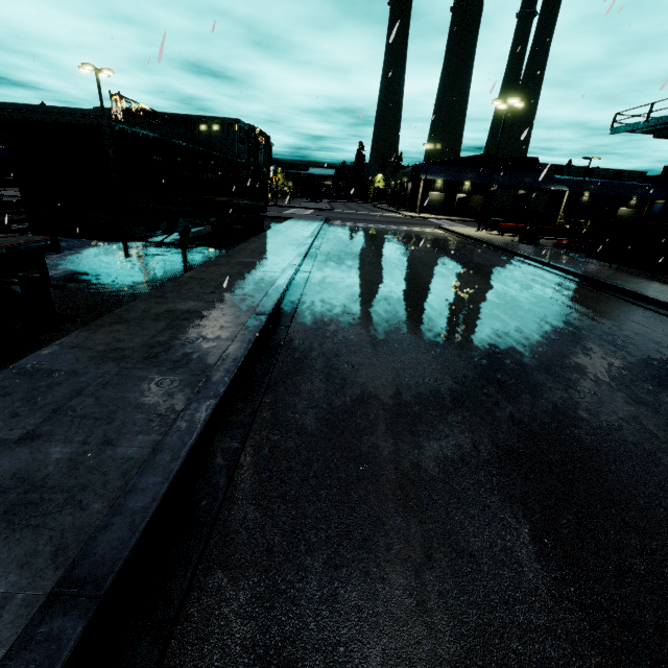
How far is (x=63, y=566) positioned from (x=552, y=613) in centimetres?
335

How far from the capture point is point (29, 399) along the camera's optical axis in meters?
3.71

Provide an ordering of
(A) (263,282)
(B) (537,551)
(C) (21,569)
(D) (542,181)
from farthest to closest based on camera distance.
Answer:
1. (D) (542,181)
2. (A) (263,282)
3. (B) (537,551)
4. (C) (21,569)

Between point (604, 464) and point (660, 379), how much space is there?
11.5ft

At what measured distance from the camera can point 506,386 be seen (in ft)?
17.3

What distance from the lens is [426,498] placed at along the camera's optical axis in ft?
10.5

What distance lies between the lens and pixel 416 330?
286 inches

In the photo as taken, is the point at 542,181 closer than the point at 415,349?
No

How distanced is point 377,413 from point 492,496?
1.57m

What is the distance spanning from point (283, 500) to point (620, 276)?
56.1 feet

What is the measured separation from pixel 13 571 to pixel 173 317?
4553 mm

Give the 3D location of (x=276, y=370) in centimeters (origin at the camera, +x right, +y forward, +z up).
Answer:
(-91, 523, -56)

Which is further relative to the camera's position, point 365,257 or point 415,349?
point 365,257

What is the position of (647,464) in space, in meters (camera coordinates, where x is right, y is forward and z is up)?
(3.62, 3.86, -1.51)

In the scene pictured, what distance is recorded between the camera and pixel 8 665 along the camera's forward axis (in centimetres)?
170

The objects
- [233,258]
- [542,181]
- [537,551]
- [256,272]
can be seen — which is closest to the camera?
[537,551]

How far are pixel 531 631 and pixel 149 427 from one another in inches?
142

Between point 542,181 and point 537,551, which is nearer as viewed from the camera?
point 537,551

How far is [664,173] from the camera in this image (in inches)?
827

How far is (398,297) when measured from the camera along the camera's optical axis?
31.1ft

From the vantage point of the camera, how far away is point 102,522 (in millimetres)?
2439

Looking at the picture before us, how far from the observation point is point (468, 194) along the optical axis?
60531 mm

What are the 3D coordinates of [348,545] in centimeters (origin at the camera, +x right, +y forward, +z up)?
(11, 272, -172)
